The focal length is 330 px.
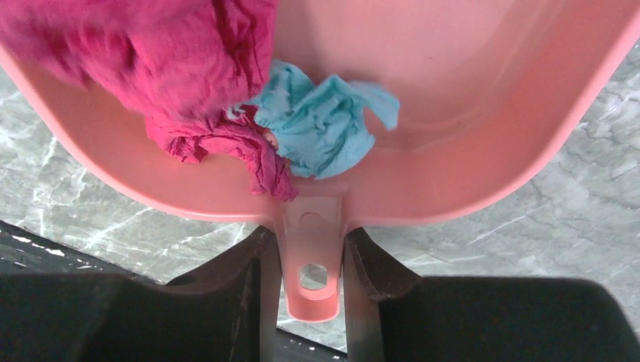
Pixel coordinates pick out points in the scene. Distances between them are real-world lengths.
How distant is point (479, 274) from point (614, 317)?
0.173 meters

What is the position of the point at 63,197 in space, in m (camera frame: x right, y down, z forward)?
(-0.119, 0.008, 0.147)

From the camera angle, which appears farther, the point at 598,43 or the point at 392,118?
the point at 392,118

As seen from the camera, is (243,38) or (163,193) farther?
(163,193)

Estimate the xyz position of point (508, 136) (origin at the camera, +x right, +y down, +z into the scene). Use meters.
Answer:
(0.058, -0.014, 0.104)

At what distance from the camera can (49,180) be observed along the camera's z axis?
142 millimetres

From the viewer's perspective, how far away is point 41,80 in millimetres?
80

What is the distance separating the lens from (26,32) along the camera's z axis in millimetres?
67

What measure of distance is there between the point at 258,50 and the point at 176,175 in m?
0.057

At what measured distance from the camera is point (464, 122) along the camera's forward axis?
0.119 metres

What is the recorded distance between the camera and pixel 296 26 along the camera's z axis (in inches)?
4.22

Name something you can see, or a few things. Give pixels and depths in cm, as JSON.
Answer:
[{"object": "dustpan", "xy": [468, 113], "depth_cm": 11.8}]

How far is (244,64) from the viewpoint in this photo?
79mm

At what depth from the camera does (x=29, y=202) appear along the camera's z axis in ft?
0.485

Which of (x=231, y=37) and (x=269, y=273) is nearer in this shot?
(x=231, y=37)

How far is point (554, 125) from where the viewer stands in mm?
85

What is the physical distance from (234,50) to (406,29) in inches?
2.36

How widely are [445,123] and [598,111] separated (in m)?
0.070
